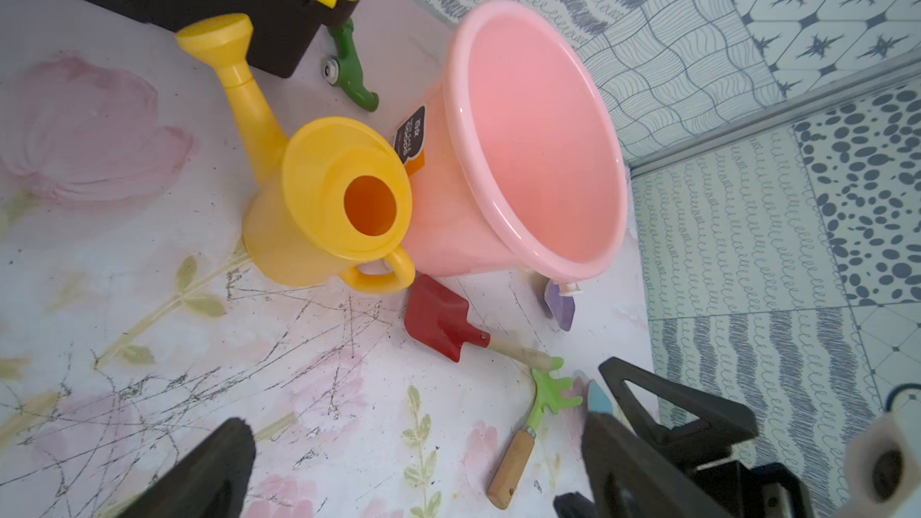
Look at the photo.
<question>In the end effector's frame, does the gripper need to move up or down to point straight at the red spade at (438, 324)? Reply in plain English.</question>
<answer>To aim directly at the red spade at (438, 324), the end effector must shift, in its own frame, down.</answer>
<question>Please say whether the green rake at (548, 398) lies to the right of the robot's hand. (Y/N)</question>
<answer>Y</answer>
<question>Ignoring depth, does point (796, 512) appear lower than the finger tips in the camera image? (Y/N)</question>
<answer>Y.</answer>
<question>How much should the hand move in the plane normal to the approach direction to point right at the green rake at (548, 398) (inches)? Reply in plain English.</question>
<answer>The gripper should go 6.8 in right and 11.9 in down.</answer>
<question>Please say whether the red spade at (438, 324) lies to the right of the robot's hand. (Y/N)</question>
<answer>Y</answer>
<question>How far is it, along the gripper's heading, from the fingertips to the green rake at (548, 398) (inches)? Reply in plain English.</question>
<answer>The green rake at (548, 398) is 10.4 in ahead.</answer>
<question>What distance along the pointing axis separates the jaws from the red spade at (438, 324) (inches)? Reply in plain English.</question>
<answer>The red spade at (438, 324) is 9.6 in ahead.</answer>
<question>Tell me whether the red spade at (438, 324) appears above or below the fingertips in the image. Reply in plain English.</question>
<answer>The red spade at (438, 324) appears above the fingertips in the image.</answer>
